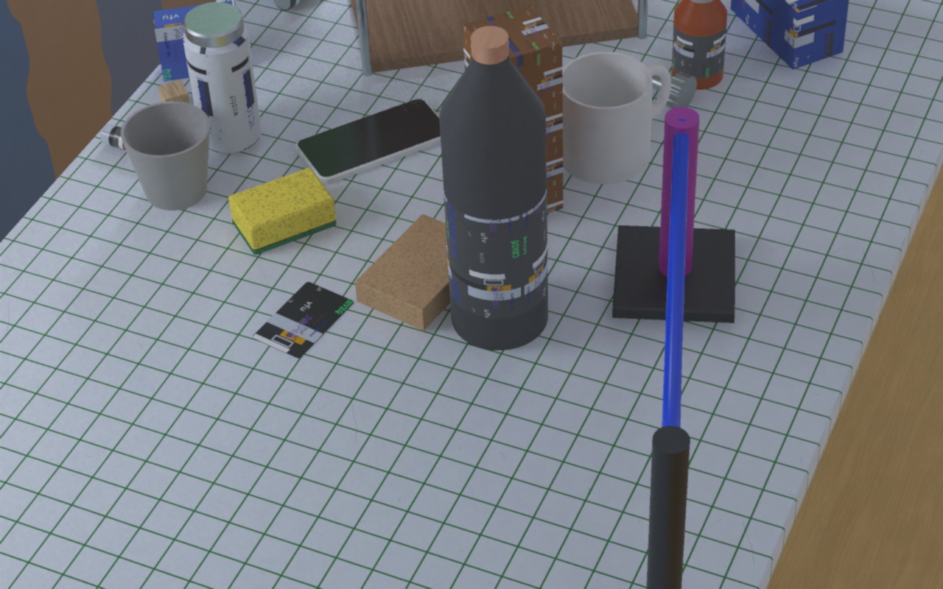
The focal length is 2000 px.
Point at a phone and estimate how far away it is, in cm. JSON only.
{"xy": [370, 140], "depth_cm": 198.4}
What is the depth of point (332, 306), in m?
1.824
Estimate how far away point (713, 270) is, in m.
1.820
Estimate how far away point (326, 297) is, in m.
1.833
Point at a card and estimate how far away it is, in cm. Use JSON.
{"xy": [303, 319], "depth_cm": 181.2}
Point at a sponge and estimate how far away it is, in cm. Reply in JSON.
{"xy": [282, 210], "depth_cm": 187.2}
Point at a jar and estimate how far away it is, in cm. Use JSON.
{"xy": [222, 75], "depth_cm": 191.6}
